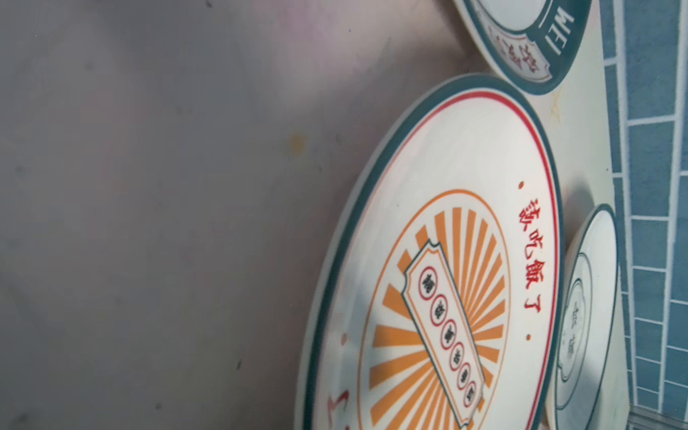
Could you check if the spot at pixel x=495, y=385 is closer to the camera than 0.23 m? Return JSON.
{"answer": true}
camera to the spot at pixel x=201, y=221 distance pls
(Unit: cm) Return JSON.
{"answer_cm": 7.3}
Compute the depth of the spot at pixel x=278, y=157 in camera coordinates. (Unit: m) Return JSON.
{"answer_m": 0.085}
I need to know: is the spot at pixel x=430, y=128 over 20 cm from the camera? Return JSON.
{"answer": false}
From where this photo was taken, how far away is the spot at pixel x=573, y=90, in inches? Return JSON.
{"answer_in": 9.4}
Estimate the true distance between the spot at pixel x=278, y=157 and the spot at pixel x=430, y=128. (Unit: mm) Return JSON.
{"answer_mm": 47}
